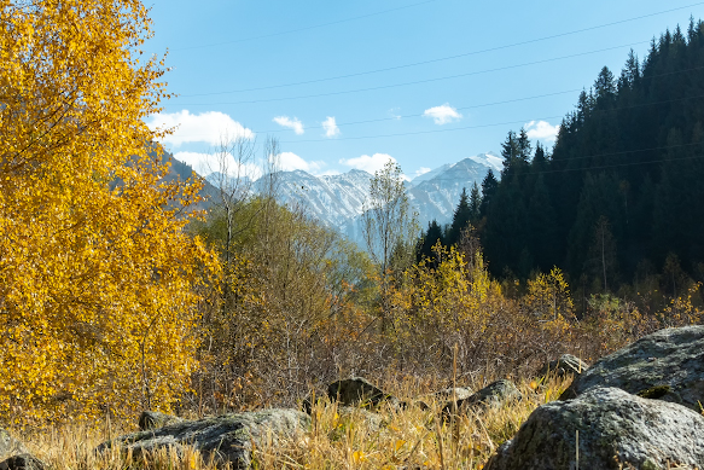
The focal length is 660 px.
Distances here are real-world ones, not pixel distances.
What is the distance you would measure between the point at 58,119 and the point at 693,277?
56.2 meters

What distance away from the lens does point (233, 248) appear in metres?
27.4

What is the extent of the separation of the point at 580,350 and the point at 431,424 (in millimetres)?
11376

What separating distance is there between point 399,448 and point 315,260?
24.2 m

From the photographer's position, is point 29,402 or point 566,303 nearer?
point 29,402

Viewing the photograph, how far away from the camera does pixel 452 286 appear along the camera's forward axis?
28600mm

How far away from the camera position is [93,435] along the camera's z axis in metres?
5.04

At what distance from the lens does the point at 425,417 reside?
4145mm

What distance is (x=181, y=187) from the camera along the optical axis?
32.2 ft

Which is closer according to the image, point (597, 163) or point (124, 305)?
point (124, 305)

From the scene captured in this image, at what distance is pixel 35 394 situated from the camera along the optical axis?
25.3 feet

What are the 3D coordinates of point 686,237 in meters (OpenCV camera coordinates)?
(28.15, 0.34, 58.26)

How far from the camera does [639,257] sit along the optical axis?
6093 centimetres

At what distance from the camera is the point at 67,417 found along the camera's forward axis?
845 cm

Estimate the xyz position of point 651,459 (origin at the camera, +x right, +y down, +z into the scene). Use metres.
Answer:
(0.95, 0.72, 2.14)

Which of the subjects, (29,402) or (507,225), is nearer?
(29,402)

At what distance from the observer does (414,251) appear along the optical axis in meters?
40.7

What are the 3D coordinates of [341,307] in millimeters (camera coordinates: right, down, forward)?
(-413, 2562, 23013)

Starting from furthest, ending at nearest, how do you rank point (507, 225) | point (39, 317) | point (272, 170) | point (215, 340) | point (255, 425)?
point (507, 225)
point (272, 170)
point (215, 340)
point (39, 317)
point (255, 425)

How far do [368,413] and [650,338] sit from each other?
1.86 m

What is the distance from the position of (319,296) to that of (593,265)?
44.7 meters

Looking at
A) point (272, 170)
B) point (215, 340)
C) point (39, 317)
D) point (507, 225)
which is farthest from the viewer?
point (507, 225)

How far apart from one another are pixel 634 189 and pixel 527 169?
1105 cm
